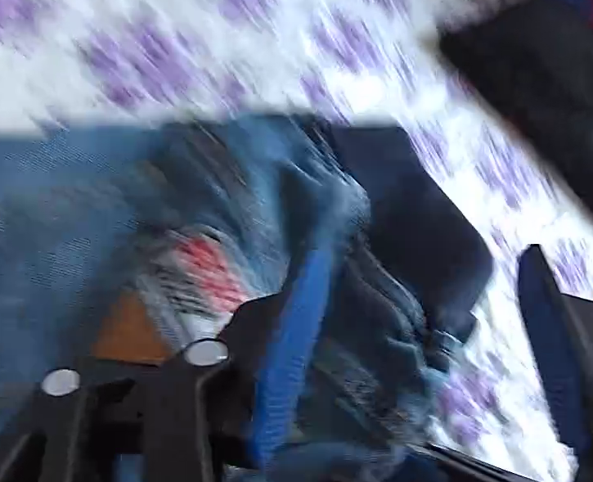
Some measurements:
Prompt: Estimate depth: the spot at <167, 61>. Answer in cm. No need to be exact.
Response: 27 centimeters

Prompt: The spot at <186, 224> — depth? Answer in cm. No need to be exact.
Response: 16 centimeters

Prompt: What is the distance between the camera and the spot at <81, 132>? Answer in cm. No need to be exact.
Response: 16 centimeters

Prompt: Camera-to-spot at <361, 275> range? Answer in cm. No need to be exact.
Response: 19 centimeters

